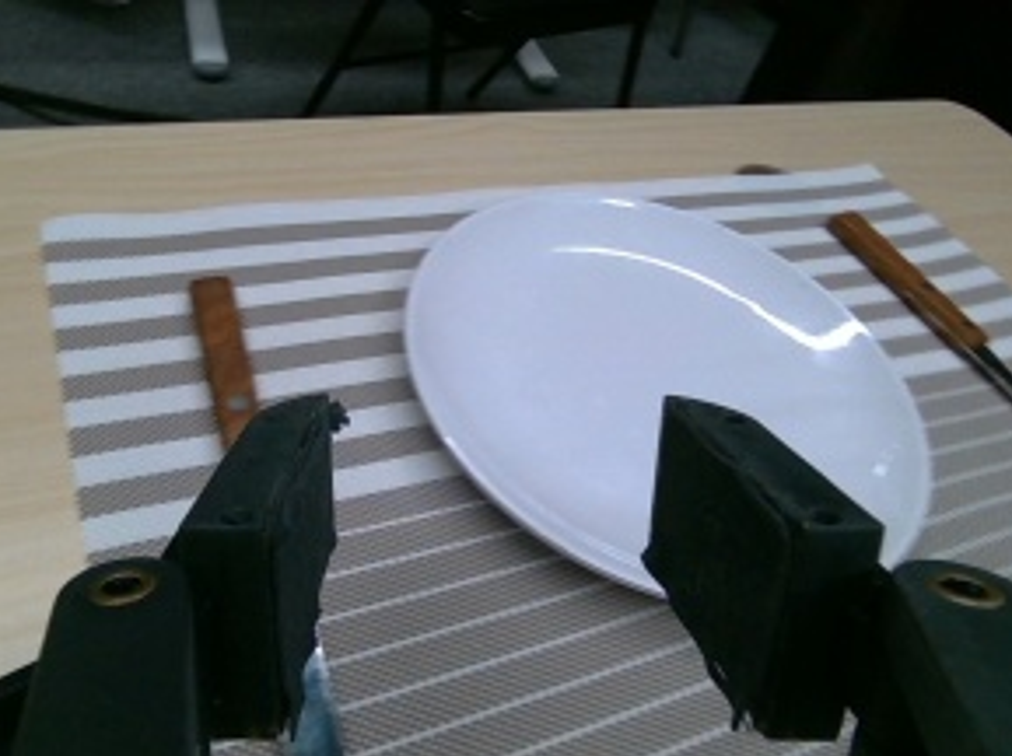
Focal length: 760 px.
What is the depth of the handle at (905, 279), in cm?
38.0
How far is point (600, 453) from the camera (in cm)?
26.9
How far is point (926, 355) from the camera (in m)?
0.347
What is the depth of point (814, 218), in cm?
40.5
